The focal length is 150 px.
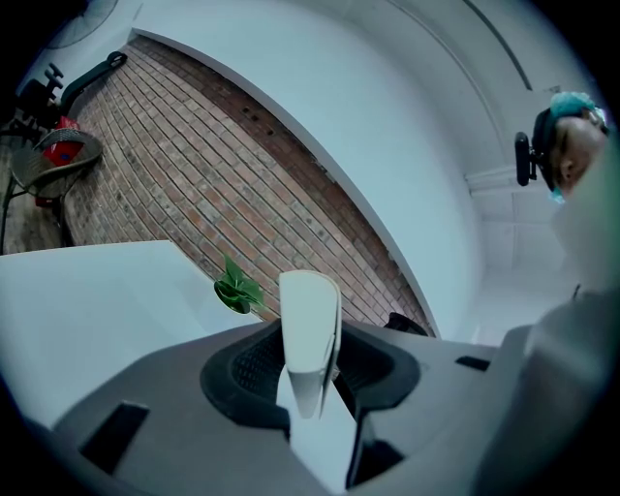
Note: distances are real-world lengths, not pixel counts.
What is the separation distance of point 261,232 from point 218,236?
18.9cm

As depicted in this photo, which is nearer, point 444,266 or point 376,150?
point 376,150

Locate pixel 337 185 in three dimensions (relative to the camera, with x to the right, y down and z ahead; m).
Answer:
(0.143, -0.324, 0.723)

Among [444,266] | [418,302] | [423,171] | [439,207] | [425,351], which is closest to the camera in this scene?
[425,351]

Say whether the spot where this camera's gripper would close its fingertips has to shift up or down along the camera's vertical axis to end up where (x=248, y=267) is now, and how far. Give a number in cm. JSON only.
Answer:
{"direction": "down", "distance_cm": 3.8}

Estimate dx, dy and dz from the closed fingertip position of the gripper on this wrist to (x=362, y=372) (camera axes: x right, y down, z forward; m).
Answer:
(0.024, 0.024, -0.039)

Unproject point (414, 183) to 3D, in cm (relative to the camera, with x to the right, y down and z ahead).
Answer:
(63.1, -38.9, 74.0)

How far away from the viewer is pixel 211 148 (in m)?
0.52

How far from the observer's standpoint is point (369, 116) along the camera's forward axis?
60.7 centimetres

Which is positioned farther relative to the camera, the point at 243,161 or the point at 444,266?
the point at 444,266

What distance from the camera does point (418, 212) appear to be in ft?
2.51

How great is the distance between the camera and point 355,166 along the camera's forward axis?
0.60 metres

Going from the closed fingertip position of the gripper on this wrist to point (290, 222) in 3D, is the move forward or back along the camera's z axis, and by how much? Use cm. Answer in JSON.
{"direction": "forward", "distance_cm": 55.8}

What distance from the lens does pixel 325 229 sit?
72.4 cm

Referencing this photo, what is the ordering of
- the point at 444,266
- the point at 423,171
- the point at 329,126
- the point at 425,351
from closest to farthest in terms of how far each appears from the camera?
the point at 425,351
the point at 329,126
the point at 423,171
the point at 444,266

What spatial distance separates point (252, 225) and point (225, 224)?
0.12m

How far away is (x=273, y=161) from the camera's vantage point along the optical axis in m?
0.62

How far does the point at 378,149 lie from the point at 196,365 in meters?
0.91

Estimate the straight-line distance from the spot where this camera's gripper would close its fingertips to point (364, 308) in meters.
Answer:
0.89

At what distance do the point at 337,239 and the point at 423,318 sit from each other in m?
1.27

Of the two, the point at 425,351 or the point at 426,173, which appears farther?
the point at 426,173

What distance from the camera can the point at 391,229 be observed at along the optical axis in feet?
2.28

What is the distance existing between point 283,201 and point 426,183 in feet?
3.08

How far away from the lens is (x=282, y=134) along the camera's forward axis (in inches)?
24.15

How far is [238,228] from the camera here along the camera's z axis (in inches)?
23.60

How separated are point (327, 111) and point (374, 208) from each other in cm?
51.3

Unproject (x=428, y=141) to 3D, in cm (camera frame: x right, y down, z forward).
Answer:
(90.3, -80.7, 78.8)
